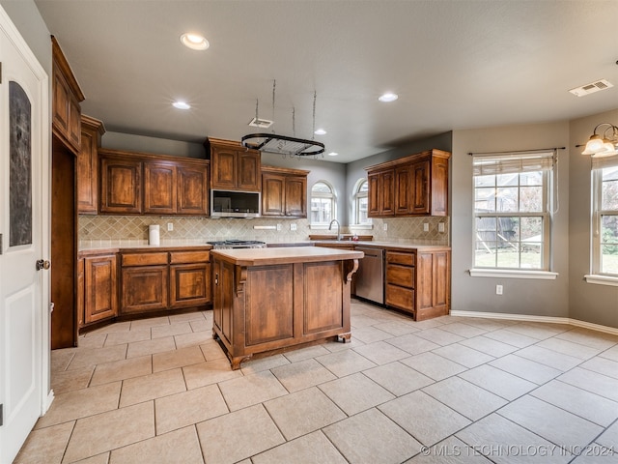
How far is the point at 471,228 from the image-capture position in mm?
4137

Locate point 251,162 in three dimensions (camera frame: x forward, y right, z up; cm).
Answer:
(486, -91, 109)

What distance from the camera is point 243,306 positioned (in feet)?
8.54

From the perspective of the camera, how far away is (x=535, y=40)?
2199 millimetres

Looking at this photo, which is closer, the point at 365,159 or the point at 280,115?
the point at 280,115

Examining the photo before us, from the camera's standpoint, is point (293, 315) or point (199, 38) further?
point (293, 315)

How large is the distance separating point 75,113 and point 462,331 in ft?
15.2

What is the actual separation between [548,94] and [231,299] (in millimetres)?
3659

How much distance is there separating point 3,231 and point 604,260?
5270 mm

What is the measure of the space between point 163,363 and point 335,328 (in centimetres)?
159

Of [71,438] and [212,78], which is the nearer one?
[71,438]

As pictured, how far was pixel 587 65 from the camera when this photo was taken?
2521 millimetres

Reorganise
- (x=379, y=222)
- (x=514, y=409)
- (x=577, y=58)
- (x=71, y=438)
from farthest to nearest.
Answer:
(x=379, y=222), (x=577, y=58), (x=514, y=409), (x=71, y=438)

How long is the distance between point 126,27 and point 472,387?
3.55m

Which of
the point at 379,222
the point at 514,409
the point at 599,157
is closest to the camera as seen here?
the point at 514,409

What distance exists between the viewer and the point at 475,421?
1874 millimetres

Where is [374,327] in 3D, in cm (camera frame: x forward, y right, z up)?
(365, 77, -113)

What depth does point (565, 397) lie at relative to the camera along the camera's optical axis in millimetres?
2148

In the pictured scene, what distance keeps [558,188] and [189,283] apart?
488cm

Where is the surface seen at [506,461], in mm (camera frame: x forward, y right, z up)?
(1564, 1007, -1169)

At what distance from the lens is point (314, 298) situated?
2949 mm

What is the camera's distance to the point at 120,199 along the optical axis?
4.08 meters

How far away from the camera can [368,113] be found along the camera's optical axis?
368 centimetres
